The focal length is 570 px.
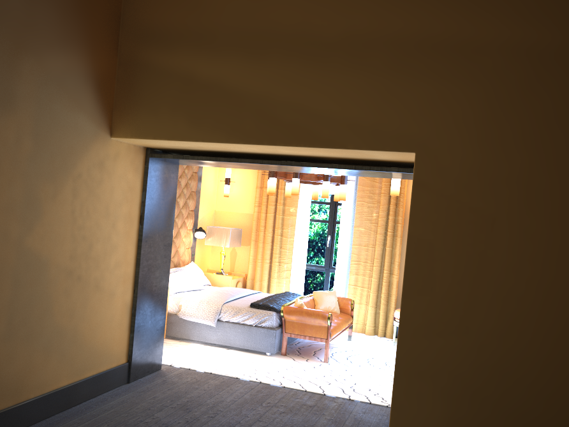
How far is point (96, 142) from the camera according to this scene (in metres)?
4.54

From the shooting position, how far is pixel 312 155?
4.67 meters

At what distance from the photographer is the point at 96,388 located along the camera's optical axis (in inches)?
187

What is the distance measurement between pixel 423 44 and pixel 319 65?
2.45 feet

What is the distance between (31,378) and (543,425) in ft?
11.6

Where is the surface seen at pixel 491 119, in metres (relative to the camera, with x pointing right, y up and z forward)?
(1.39, 0.63, 3.83)

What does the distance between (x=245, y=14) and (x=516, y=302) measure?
9.40 ft

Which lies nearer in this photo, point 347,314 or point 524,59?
point 524,59

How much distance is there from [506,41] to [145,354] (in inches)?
162

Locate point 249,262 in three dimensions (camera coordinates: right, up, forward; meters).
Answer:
(-0.58, -0.79, 9.21)

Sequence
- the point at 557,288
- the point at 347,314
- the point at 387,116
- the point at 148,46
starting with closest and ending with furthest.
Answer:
the point at 557,288, the point at 387,116, the point at 148,46, the point at 347,314

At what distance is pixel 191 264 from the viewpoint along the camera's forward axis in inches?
337

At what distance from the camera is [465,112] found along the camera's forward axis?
12.7 ft

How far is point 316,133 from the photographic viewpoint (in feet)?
13.7

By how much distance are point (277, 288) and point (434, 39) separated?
19.1ft

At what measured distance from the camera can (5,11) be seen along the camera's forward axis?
11.7ft

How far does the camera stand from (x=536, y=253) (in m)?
3.71

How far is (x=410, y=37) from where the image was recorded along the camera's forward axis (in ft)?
13.1

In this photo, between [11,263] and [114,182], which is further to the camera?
[114,182]

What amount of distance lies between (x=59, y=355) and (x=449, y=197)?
10.3 ft

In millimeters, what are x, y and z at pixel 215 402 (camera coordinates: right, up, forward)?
(-608, -1659, 4915)

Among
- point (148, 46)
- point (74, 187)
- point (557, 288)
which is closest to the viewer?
point (557, 288)

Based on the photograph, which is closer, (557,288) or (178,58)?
(557,288)
